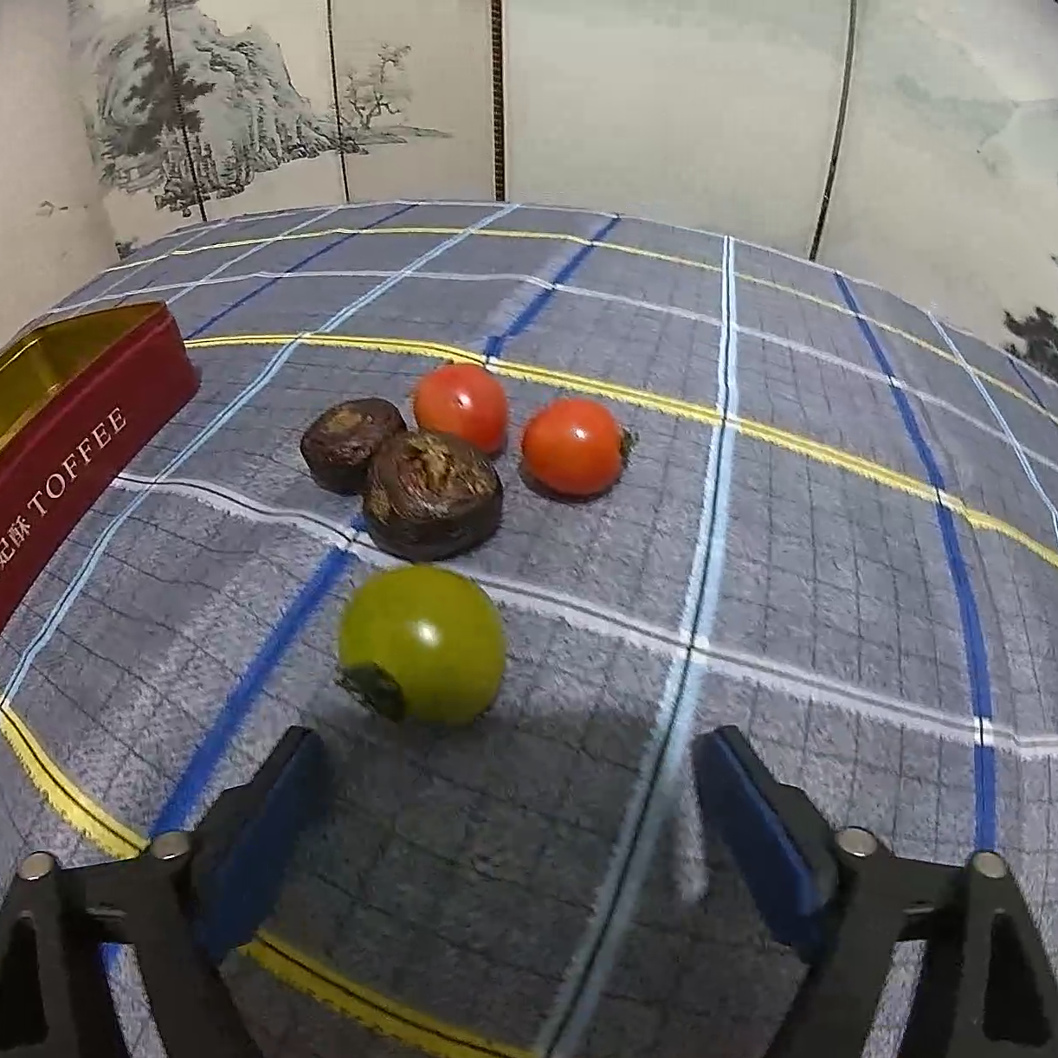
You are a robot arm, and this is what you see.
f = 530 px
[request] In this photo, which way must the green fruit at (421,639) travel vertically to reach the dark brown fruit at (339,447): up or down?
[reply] up
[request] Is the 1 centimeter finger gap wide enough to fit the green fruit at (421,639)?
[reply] No.
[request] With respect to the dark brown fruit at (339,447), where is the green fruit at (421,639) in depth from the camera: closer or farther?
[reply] closer
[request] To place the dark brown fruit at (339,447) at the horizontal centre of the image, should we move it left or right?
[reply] right
